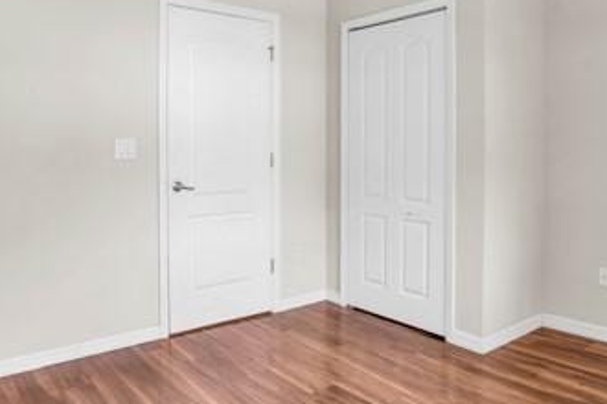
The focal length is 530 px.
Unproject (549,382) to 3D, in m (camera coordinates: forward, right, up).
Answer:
(2.77, 1.29, -0.94)

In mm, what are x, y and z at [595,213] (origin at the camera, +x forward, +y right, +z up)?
(3332, 1891, -75)

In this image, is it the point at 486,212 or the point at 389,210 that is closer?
the point at 486,212

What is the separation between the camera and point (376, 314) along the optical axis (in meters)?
3.93

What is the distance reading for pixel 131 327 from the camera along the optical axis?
11.3ft

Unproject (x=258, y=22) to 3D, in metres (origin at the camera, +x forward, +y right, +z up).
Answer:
(3.82, -0.32, 1.30)

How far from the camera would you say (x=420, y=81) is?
3.49 m

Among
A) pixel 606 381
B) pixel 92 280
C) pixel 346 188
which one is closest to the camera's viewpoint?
pixel 606 381

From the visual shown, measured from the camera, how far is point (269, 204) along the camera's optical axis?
4006 millimetres

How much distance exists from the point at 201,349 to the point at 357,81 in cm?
215

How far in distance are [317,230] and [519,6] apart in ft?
7.23

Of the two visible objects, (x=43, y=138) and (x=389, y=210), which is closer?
(x=43, y=138)

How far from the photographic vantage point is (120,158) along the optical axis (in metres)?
3.33

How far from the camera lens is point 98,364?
3.20m

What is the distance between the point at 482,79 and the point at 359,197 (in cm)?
131

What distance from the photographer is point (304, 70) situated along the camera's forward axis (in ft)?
13.5

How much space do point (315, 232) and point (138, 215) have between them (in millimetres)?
1416

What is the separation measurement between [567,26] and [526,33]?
302 mm

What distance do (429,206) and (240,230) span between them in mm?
1352

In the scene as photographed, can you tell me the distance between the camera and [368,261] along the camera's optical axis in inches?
156

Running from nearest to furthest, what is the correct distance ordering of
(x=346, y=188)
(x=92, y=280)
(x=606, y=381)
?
(x=606, y=381), (x=92, y=280), (x=346, y=188)

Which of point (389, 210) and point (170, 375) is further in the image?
point (389, 210)

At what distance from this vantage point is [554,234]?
3.56 metres
